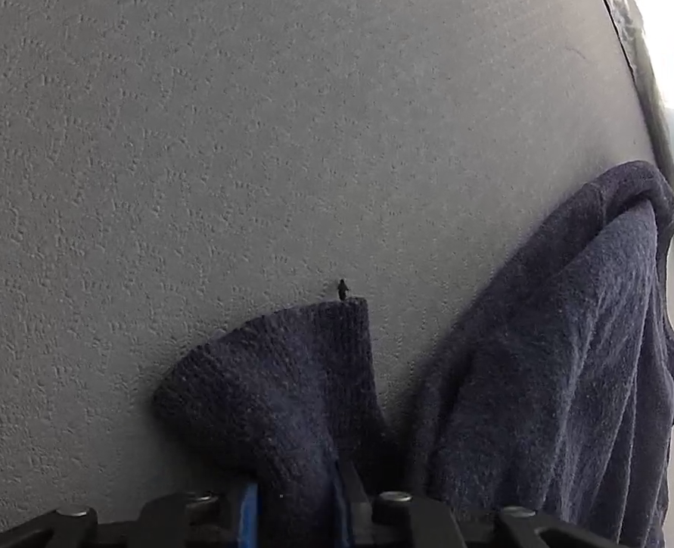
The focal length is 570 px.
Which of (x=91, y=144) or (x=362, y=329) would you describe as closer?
(x=91, y=144)

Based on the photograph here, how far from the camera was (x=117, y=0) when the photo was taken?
150mm

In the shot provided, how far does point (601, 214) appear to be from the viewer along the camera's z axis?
13.91 inches

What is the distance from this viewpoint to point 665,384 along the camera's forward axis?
45.5 cm

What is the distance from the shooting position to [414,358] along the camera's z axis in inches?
9.20

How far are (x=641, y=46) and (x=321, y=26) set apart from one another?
1.604 ft

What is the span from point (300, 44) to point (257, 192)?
64mm

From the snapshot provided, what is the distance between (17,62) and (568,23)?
1.389 feet

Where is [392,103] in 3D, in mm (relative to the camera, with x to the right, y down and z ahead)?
(24, -73, 235)

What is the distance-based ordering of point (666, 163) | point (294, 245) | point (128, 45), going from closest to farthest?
1. point (128, 45)
2. point (294, 245)
3. point (666, 163)

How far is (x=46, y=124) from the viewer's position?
13.4 cm

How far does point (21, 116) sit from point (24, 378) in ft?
0.23

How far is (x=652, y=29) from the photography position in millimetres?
519

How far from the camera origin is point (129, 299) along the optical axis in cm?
14.9

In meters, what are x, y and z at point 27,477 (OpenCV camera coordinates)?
(-0.079, 0.051, 0.123)

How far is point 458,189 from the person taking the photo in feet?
0.87

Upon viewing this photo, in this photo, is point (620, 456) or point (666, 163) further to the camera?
point (666, 163)

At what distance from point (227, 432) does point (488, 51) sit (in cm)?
26.1

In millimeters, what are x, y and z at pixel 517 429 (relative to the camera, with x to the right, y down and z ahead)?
(67, 55, 195)

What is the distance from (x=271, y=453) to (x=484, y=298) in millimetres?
154

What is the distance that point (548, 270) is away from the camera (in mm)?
297

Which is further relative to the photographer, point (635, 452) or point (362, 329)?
point (635, 452)

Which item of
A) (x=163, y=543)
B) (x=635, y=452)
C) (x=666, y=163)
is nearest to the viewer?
(x=163, y=543)
